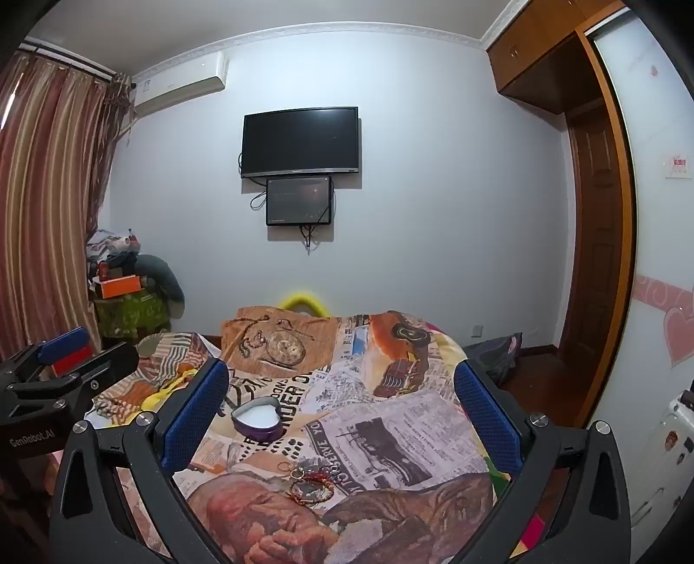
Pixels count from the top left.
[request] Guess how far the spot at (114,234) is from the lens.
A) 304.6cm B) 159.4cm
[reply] B)
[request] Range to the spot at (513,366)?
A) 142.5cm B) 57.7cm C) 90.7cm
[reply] A)
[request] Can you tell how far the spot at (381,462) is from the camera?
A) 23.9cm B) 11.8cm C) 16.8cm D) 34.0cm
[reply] D)
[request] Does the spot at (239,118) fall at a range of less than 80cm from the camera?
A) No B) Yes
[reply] A)
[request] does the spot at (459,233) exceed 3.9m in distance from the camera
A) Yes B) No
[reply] B)
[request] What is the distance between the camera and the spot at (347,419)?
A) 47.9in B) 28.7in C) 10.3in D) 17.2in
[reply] D)
